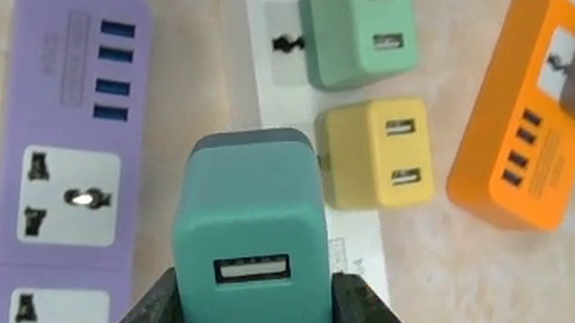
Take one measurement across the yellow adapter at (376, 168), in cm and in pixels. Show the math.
Physical size ~ 3.7 cm
Endpoints: (369, 102), (381, 207)
Size in the image = sqrt((381 - 369)**2 + (207 - 102)**2) = 106 px
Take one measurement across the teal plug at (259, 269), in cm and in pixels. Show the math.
Physical size ~ 2.5 cm
Endpoints: (177, 278), (329, 263)
Size in the image = sqrt((329 - 177)**2 + (278 - 263)**2) = 153 px
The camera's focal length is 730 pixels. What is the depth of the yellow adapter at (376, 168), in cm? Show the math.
Distance = focal length * physical size / size in the image = 730 * 3.7 / 106 = 25.5 cm
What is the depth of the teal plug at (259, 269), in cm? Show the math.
Distance = focal length * physical size / size in the image = 730 * 2.5 / 153 = 11.9 cm
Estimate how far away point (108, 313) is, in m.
0.26
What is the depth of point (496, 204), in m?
0.34
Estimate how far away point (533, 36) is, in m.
0.35
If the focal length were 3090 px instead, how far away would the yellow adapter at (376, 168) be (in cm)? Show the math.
Distance = focal length * physical size / size in the image = 3090 * 3.7 / 106 = 107.9 cm
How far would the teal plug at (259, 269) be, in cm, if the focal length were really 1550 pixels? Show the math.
Distance = focal length * physical size / size in the image = 1550 * 2.5 / 153 = 25.3 cm
